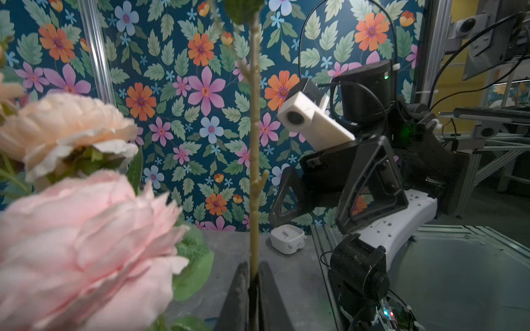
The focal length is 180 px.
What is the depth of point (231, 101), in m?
0.617
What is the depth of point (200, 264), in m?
0.143
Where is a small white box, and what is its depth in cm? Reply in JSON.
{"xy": [286, 239], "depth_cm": 53.7}
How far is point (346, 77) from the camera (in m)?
0.237
